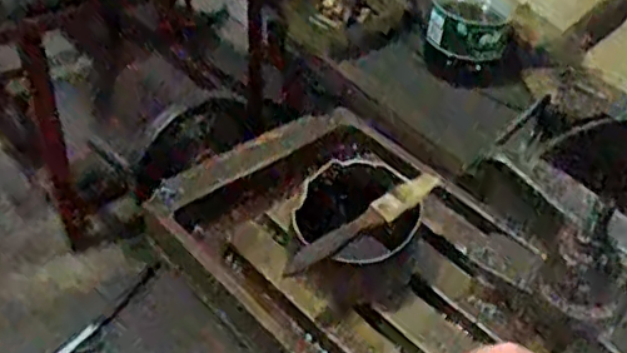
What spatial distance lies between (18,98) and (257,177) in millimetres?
364

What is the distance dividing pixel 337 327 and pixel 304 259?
0.06 meters

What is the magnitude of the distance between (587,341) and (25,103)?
0.39 metres

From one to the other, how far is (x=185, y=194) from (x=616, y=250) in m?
0.38

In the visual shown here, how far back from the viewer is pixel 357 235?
0.56 meters

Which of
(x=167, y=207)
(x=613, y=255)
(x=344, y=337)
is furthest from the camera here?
(x=167, y=207)

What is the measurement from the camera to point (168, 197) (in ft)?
2.15

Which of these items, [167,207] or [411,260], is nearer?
[411,260]

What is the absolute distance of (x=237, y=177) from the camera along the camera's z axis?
27.57 inches

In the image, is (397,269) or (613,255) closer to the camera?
(613,255)

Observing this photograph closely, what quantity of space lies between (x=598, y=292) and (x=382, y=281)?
6.37 inches

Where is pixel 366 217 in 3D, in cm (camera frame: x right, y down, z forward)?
(4.1, 3.2, 56.8)

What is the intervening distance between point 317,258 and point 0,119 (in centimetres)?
27.4

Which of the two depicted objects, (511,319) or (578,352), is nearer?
(578,352)

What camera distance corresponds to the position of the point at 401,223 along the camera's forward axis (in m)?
0.58

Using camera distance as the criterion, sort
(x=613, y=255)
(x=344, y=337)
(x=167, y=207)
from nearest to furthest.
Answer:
1. (x=613, y=255)
2. (x=344, y=337)
3. (x=167, y=207)

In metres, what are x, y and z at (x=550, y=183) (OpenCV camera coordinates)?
(0.220, 0.007, 0.669)

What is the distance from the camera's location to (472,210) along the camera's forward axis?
23.86 inches

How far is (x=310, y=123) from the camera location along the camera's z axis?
0.76 meters

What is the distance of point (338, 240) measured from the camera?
1.839 feet

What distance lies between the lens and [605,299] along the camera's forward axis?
50.2cm

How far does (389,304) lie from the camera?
1.882 feet

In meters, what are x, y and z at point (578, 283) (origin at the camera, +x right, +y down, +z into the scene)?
(0.186, 0.075, 0.504)
